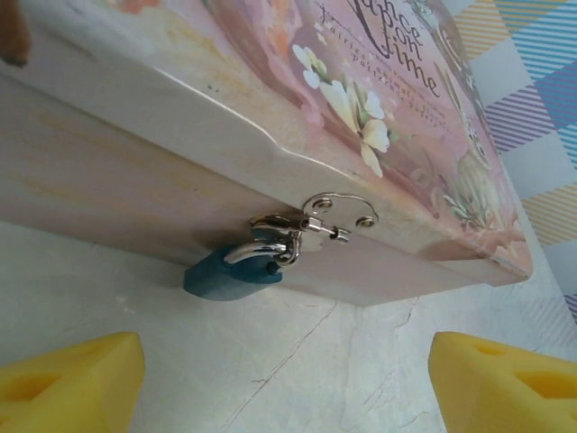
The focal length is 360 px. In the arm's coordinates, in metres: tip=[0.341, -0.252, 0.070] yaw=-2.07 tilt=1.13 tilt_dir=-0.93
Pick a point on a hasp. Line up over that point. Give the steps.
Hasp: at (338, 212)
Going straight down, the gripper lands at: (190, 369)
Gap right in the image ≈ -0.004 m
Gap up in the image ≈ 0.031 m
Image right, in the arm's axes = (cos(yaw), sin(yaw)) = (cos(-2.07), sin(-2.07)) = (-0.479, -0.878)
Image up, in the arm's axes = (-sin(yaw), cos(yaw)) = (0.878, -0.479)
Move = gap right · image right + gap up · image up = -0.004 · (-0.479, -0.878) + 0.031 · (0.878, -0.479) = (0.029, -0.011) m
New position = tip + move = (0.341, -0.252) + (0.029, -0.011) = (0.370, -0.263) m
Distance to move = √(0.029² + (-0.011)²) = 0.031 m
Lined up already (within 0.02 m)? 0.031 ≥ 0.02, so no
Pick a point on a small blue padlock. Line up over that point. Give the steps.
Small blue padlock: at (230, 276)
Going straight down, the gripper lands at: (190, 369)
Gap right in the image ≈ -0.008 m (as if seen from straight overhead; perspective puts the point's pixel right of the landing spot)
Gap up in the image ≈ 0.024 m
Image right, in the arm's axes = (cos(yaw), sin(yaw)) = (cos(-2.07), sin(-2.07)) = (-0.479, -0.878)
Image up, in the arm's axes = (-sin(yaw), cos(yaw)) = (0.878, -0.479)
Move = gap right · image right + gap up · image up = -0.008 · (-0.479, -0.878) + 0.024 · (0.878, -0.479) = (0.025, -0.004) m
New position = tip + move = (0.341, -0.252) + (0.025, -0.004) = (0.366, -0.256) m
Distance to move = √(0.025² + (-0.004)²) = 0.025 m
Lined up already (within 0.02 m)? 0.025 ≥ 0.02, so no
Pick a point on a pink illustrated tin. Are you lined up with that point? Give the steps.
Pink illustrated tin: at (180, 171)
Going straight down, the gripper lands at: (190, 369)
Gap right in the image ≈ -0.040 m
Gap up in the image ≈ 0.034 m
Image right, in the arm's axes = (cos(yaw), sin(yaw)) = (cos(-2.07), sin(-2.07)) = (-0.479, -0.878)
Image up, in the arm's axes = (-sin(yaw), cos(yaw)) = (0.878, -0.479)
Move = gap right · image right + gap up · image up = -0.040 · (-0.479, -0.878) + 0.034 · (0.878, -0.479) = (0.049, 0.019) m
New position = tip + move = (0.341, -0.252) + (0.049, 0.019) = (0.390, -0.233) m
Distance to move = √(0.049² + 0.019²) = 0.053 m
Lined up (within 0.02 m)? 0.053 ≥ 0.02, so no
